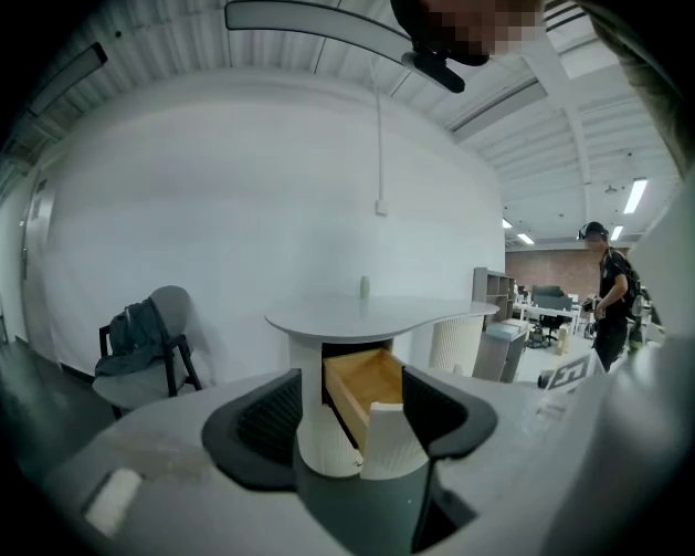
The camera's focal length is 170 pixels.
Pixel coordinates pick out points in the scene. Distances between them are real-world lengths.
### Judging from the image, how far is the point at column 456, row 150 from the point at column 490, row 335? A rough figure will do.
I get 1817 millimetres.

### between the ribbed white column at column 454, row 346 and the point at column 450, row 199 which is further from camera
the point at column 450, row 199

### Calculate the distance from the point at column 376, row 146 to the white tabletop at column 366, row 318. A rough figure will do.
The distance is about 1165 millimetres.

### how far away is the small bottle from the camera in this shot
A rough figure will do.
Somewhere near 881 millimetres.

